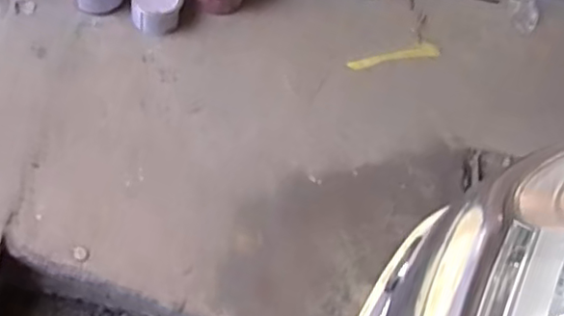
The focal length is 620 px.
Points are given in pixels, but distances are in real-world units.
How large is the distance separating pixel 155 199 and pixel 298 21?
695 millimetres

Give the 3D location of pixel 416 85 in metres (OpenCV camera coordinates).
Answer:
(0.399, -0.217, 1.882)

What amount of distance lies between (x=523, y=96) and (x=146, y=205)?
1256mm

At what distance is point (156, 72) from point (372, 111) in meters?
0.611

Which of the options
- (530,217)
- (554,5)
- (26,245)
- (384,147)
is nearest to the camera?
(530,217)

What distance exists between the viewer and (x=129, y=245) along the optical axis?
4.816ft

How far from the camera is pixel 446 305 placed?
0.820m

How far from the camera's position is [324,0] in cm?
188.1

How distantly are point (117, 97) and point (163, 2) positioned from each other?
0.967ft

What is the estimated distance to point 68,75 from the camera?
1.637 meters

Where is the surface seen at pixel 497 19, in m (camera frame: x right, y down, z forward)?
(0.705, -0.454, 2.092)

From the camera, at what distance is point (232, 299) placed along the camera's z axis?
1427 mm

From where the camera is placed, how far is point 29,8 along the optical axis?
1.680 meters

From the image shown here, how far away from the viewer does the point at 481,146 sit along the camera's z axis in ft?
6.023

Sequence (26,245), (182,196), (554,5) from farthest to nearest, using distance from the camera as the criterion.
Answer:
1. (554,5)
2. (182,196)
3. (26,245)

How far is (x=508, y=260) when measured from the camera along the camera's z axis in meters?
0.807

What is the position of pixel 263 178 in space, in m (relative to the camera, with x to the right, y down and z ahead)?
(-0.048, 0.052, 1.556)

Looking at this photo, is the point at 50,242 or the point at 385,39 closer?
the point at 50,242

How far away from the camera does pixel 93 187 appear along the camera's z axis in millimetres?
1507

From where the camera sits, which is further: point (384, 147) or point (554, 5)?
point (554, 5)

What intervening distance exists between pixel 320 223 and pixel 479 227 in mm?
716

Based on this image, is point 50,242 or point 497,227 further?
point 50,242

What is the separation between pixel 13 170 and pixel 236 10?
78.6cm
